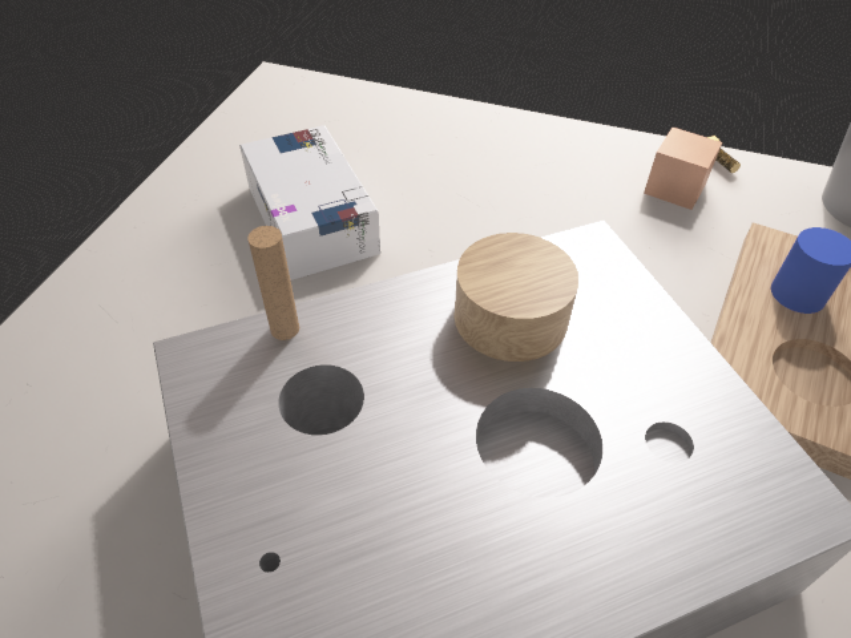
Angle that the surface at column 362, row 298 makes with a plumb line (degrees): 90
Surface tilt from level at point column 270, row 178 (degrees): 0
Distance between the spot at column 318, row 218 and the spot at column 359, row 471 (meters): 0.17
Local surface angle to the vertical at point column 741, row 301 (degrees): 90
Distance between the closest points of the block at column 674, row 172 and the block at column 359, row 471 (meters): 0.11
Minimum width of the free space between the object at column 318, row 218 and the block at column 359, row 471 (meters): 0.07
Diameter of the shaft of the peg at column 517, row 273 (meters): 0.05
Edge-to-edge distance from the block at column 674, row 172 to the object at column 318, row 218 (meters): 0.17
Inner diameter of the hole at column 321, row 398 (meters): 0.03
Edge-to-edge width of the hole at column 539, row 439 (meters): 0.05
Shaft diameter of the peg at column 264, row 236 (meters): 0.01
